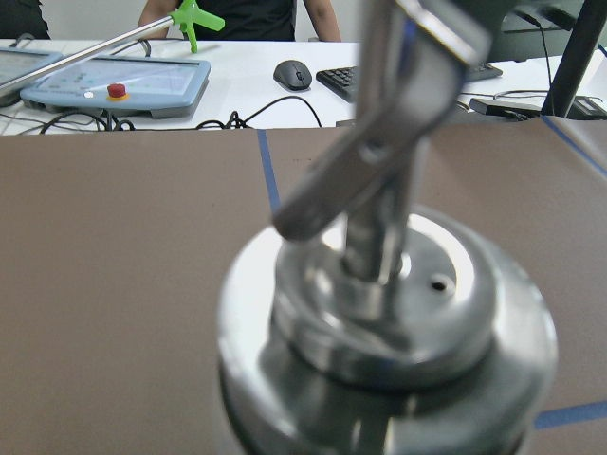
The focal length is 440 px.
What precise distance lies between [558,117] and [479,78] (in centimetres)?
41.0

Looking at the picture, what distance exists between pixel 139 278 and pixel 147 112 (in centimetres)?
48.9

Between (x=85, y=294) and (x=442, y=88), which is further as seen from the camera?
(x=85, y=294)

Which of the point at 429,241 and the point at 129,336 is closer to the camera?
the point at 429,241

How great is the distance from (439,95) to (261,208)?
335 millimetres

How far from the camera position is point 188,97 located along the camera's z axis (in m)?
0.766

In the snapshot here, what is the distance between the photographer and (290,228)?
0.385 ft

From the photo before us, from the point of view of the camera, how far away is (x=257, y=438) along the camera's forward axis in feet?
0.402

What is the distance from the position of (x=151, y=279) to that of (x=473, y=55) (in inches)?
11.96

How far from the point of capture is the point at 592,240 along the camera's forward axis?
1.382 ft

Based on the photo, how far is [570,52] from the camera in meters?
0.648

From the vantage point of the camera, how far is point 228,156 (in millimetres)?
489

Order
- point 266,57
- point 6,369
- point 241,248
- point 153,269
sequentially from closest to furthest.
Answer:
point 6,369, point 153,269, point 241,248, point 266,57

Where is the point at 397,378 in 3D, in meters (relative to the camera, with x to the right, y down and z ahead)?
(0.025, 0.041, 0.117)

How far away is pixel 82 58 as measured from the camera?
851mm

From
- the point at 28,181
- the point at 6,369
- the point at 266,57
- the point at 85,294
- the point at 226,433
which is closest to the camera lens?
the point at 226,433

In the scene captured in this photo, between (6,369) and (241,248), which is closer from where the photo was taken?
(6,369)

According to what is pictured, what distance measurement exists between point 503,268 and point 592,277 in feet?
0.978

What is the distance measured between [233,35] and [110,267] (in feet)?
3.988

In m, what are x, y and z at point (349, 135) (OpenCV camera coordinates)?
(0.011, -0.022, 0.104)

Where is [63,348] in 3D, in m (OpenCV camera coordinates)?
(-0.159, 0.081, 0.289)

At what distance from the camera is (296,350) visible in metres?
0.127

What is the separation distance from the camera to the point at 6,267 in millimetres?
339
